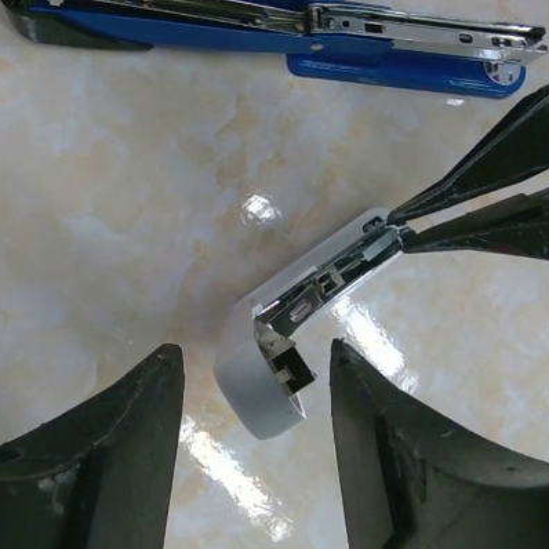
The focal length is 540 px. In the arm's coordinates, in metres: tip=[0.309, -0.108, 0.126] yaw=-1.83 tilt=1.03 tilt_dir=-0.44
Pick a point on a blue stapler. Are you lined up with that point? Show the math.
Blue stapler: pixel (83, 7)
Spot straight below the gripper: (251, 357)
Gap right in the picture ≈ -0.054 m
Gap up in the picture ≈ 0.150 m
Picture right, in the arm's axes = (cos(yaw), sin(yaw)) = (cos(-1.83), sin(-1.83)) = (-0.256, -0.967)
Picture up, in the arm's axes = (-sin(yaw), cos(yaw)) = (0.967, -0.256)
Move = gap right · picture right + gap up · picture up = -0.054 · (-0.256, -0.967) + 0.150 · (0.967, -0.256) = (0.159, 0.014) m
Goal = tip + move = (0.309, -0.108) + (0.159, 0.014) = (0.468, -0.094) m
Distance to move = √(0.159² + 0.014²) = 0.160 m
Lined up (within 0.02 m)? 0.160 ≥ 0.02, so no
